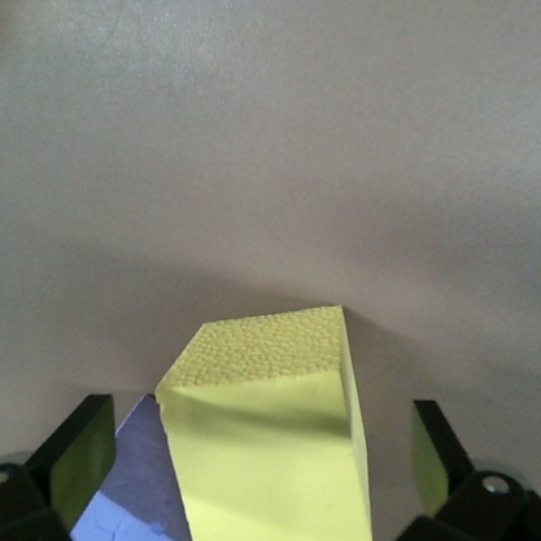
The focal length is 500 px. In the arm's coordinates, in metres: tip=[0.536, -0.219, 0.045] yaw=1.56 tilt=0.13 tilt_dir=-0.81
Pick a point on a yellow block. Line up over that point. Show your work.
Yellow block: pixel (264, 439)
Spot straight below the gripper: (263, 425)
Error right in the picture ≈ 0.002 m
Error up in the picture ≈ 0.001 m
Picture right, in the arm's axes = (cos(yaw), sin(yaw)) = (cos(1.56), sin(1.56)) = (0.011, 1.000)
Picture up, in the arm's axes = (-sin(yaw), cos(yaw)) = (-1.000, 0.011)
Move = error right · picture right + error up · picture up = 0.002 · (0.011, 1.000) + 0.001 · (-1.000, 0.011) = (-0.001, 0.002) m
New position = tip + move = (0.536, -0.219) + (-0.001, 0.002) = (0.535, -0.217) m
Length of the move = √((-0.001)² + 0.002²) = 0.002 m
Lined up before moving (within 0.02 m)? 0.002 < 0.02, so yes
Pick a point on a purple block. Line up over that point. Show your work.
Purple block: pixel (136, 489)
Spot straight below the gripper: (263, 425)
Error right in the picture ≈ -0.047 m
Error up in the picture ≈ -0.029 m
Picture right, in the arm's axes = (cos(yaw), sin(yaw)) = (cos(1.56), sin(1.56)) = (0.011, 1.000)
Picture up, in the arm's axes = (-sin(yaw), cos(yaw)) = (-1.000, 0.011)
Move = error right · picture right + error up · picture up = -0.047 · (0.011, 1.000) + (-0.029) · (-1.000, 0.011) = (0.028, -0.047) m
New position = tip + move = (0.536, -0.219) + (0.028, -0.047) = (0.564, -0.266) m
Length of the move = √(0.028² + (-0.047)²) = 0.055 m
Lined up before moving (within 0.02 m)? 0.055 ≥ 0.02, so no
